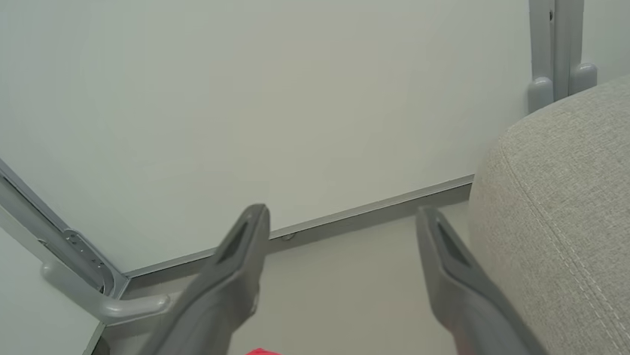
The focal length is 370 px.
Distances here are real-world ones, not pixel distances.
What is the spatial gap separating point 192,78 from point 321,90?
0.209m

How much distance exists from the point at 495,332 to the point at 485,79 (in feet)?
2.014

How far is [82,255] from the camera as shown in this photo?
2.690 ft

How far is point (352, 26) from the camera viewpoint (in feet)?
1.827

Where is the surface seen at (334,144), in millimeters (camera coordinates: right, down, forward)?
(36, -59, 672)

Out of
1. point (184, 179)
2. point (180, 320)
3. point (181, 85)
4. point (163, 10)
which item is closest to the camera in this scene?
point (180, 320)

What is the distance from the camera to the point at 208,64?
1.952ft

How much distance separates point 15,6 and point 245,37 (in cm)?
33.6

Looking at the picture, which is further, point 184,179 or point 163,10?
point 184,179

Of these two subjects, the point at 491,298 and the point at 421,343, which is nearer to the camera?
the point at 491,298

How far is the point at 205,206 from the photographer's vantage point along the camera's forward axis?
759mm

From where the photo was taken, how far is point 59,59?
591 mm

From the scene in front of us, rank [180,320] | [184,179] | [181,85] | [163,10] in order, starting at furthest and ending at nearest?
[184,179]
[181,85]
[163,10]
[180,320]

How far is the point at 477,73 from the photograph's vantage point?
0.591 meters

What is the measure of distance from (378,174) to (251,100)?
273mm

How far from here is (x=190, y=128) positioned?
2.167 feet

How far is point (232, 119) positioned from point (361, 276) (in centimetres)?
37.7

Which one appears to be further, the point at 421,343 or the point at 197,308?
the point at 421,343

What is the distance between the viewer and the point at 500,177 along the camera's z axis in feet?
1.118

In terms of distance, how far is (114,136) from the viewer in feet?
2.205

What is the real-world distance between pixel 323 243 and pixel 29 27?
0.639 m

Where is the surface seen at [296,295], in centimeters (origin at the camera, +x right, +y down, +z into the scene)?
(-3.6, 23.6, 73.1)

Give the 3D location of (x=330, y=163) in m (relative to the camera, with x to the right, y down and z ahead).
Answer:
(0.030, -0.025, 0.695)
